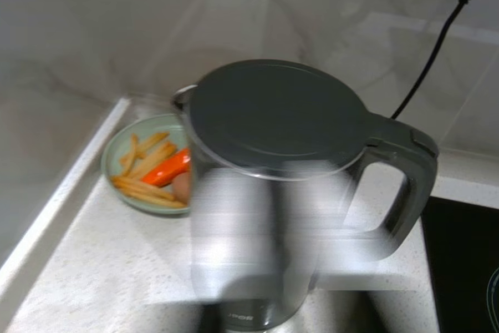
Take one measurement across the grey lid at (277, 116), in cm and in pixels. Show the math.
True size ≈ 12.9 cm
Edges: (190, 99), (370, 135)
Apparent size = sqrt((370 - 190)^2 + (135 - 99)^2) = 184 px
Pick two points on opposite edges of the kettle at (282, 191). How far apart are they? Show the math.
True size ≈ 18.5 cm
Edges: (191, 202), (436, 174)
Apparent size = sqrt((436 - 191)^2 + (202 - 174)^2) = 247 px
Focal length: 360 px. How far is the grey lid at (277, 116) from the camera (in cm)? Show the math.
Distance = focal length * true size / apparent size = 360 * 12.9 / 184 = 25.2 cm
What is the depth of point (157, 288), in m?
0.413
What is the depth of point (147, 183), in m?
0.487
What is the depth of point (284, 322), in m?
0.396
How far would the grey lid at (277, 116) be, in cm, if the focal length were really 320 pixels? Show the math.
Distance = focal length * true size / apparent size = 320 * 12.9 / 184 = 22.4 cm
